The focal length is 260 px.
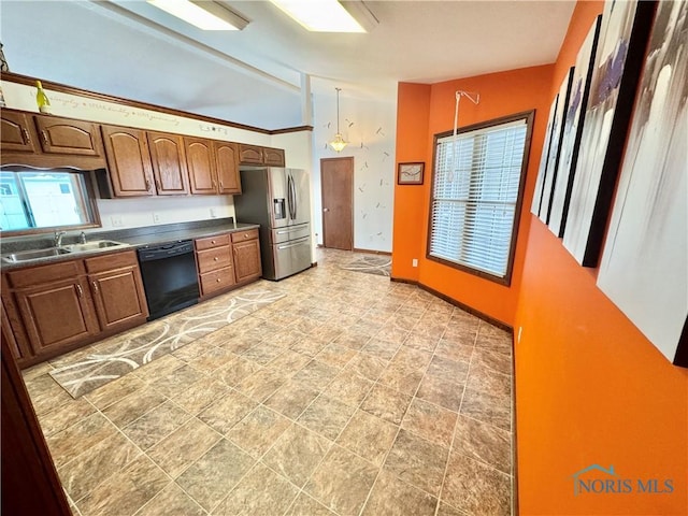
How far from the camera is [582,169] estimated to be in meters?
0.84

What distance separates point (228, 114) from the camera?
5914 mm

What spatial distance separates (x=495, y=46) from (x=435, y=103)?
3.82 feet

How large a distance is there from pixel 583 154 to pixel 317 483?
1854 mm

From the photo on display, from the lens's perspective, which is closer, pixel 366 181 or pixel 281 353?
pixel 281 353

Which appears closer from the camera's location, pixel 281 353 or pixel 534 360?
pixel 534 360

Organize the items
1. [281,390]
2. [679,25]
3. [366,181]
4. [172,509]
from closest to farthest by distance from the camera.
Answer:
1. [679,25]
2. [172,509]
3. [281,390]
4. [366,181]

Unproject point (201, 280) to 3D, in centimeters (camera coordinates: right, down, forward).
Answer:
(-188, 29, 347)

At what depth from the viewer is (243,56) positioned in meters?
3.77

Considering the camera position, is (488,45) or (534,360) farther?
(488,45)

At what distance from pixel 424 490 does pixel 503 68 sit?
11.3 ft

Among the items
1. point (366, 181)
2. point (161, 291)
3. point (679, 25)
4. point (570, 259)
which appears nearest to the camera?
point (679, 25)

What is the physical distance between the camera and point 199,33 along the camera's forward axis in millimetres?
3123

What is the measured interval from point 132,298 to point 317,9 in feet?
10.6

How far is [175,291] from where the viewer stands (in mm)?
3213

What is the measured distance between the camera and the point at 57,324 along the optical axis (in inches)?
93.2

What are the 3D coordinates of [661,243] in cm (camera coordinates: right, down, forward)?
(47, -2, 39)

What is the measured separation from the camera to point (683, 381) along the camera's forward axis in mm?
366

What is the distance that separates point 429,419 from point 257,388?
1.27 meters

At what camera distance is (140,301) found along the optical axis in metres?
2.91

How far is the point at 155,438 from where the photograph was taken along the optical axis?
5.38 ft

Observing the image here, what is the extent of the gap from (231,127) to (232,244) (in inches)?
76.2

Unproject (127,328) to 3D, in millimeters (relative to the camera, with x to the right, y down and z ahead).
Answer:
(-2346, 762, 2852)
